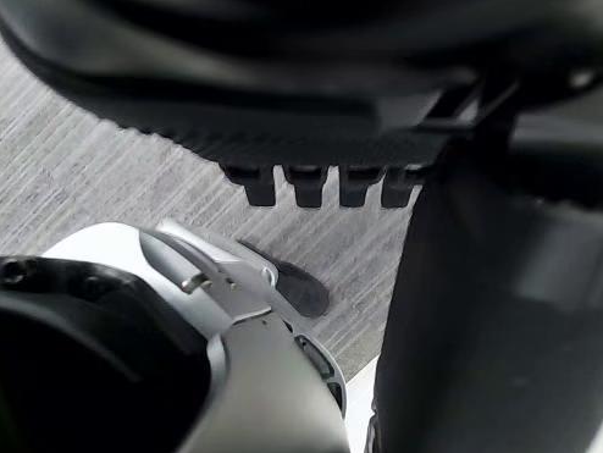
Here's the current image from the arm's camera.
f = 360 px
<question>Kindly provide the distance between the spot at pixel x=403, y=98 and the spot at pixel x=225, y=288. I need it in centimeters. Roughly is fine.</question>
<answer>8 cm</answer>
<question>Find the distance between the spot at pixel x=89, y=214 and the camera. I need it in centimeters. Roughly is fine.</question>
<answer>62 cm</answer>
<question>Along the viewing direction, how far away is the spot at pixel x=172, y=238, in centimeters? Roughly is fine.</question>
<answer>15 cm</answer>
